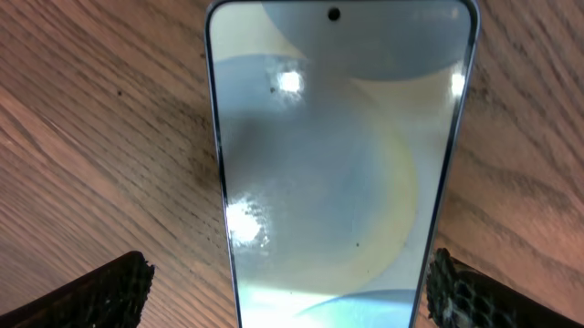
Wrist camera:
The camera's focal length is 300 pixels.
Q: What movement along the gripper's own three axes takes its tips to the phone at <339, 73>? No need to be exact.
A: Right 1 in; up 2 in; forward 1 in.
